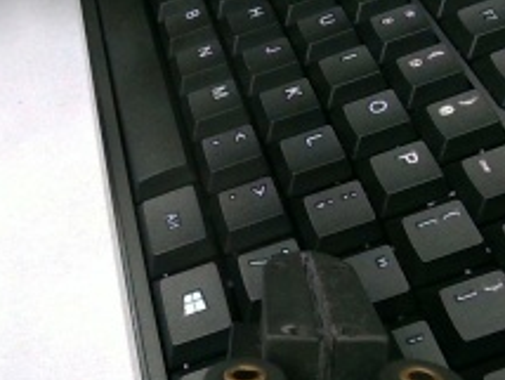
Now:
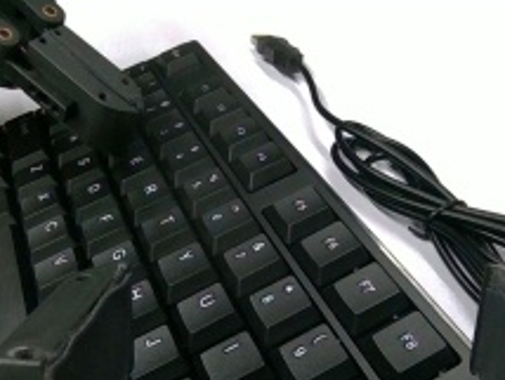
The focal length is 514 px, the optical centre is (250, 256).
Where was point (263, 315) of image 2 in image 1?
[382, 33]
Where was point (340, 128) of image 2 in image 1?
out of view
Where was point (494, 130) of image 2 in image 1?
out of view
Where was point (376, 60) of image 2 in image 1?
out of view
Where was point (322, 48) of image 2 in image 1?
out of view
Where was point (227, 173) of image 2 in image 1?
out of view
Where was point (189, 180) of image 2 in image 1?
out of view
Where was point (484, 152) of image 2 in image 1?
out of view
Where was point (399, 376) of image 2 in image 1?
out of view
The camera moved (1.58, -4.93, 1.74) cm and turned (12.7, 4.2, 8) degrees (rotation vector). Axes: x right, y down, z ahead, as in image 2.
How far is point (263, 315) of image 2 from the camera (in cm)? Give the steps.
Match in image 1: (382, 33)
Lens distortion: small
Corrected for the turn = (382, 33) rotated by (-12.7, -4.2, -8) degrees = (313, 148)
Parallax in y = 148 - 315 = -167 px
Pixels from centre = 148 - 256 = -108 px
Depth = (focal length × move down - pixels from centre × move ahead) / parallax = (514 × (-4.93) - (-108) × 1.74) / (-167) = (-2534.02 - (-187.92)) / (-167) = -2346.1 / (-167) = 14.0 cm
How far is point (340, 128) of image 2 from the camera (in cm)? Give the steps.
Match in image 1: out of view, so can't triangulate
Depth by eye ≈ 20.0 cm
